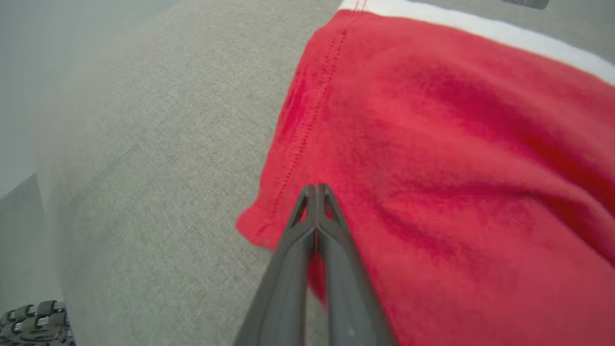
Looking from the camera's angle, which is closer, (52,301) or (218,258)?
(218,258)

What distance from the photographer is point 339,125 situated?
0.12 metres

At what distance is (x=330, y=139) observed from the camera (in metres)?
0.12

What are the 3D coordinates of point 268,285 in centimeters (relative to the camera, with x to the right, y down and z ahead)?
(-1.0, 3.0, 6.2)

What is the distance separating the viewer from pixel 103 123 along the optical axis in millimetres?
247

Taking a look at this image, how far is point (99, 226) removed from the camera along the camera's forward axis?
0.593ft

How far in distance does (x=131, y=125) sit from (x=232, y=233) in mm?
174

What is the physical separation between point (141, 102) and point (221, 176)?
156 millimetres

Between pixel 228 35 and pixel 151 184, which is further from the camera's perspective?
pixel 228 35

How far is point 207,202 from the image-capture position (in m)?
0.16

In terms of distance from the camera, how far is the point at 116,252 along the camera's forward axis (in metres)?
0.16

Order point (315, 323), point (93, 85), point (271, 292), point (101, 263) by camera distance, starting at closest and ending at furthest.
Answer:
point (271, 292), point (315, 323), point (101, 263), point (93, 85)

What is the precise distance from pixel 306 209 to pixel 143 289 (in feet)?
0.42

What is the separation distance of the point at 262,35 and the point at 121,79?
0.19 meters

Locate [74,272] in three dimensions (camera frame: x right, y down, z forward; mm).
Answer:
(-176, 76, 172)

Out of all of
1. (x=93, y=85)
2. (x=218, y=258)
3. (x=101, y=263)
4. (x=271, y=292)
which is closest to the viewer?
(x=271, y=292)

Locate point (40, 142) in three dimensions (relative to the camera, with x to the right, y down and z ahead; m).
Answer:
(-0.337, -0.038, 0.283)

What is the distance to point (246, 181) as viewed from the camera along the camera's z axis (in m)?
0.16

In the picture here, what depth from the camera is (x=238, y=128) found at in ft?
0.61

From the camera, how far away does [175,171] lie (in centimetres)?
18.0

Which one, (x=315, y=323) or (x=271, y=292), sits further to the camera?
(x=315, y=323)

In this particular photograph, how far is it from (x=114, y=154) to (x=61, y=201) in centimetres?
6.9

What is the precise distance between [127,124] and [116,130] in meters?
0.01
